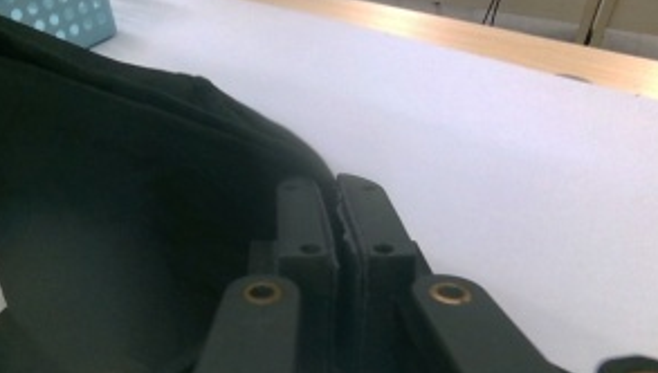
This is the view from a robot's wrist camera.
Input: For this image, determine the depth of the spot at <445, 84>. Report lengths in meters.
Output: It's about 0.384 meters away.
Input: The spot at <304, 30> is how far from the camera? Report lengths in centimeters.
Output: That's 46.0 centimeters.
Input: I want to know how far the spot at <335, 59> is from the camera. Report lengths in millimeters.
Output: 416 millimeters.
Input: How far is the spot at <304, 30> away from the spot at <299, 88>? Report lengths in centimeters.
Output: 10.5 centimeters or so.
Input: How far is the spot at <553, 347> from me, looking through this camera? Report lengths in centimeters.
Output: Maybe 22.1 centimeters.
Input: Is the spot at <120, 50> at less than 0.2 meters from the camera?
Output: no
